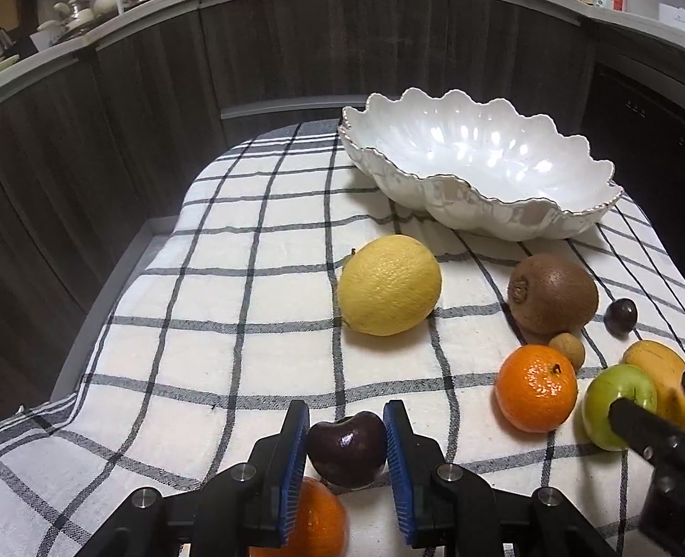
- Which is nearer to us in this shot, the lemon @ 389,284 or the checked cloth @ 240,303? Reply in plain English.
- That would be the lemon.
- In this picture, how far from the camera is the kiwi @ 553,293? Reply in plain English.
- The kiwi @ 553,293 sits about 171 millimetres away.
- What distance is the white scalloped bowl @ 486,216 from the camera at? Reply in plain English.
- I'd say 220 millimetres.
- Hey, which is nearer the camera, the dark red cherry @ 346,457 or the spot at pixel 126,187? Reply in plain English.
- The dark red cherry @ 346,457, I think.
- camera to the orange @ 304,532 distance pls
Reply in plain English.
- That's 95 millimetres.
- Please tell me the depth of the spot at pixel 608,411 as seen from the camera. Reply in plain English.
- Somewhere near 119 millimetres.
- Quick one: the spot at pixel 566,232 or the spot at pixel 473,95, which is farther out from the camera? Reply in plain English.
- I think the spot at pixel 473,95.
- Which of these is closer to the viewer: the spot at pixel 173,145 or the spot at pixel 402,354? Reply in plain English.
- That would be the spot at pixel 402,354.
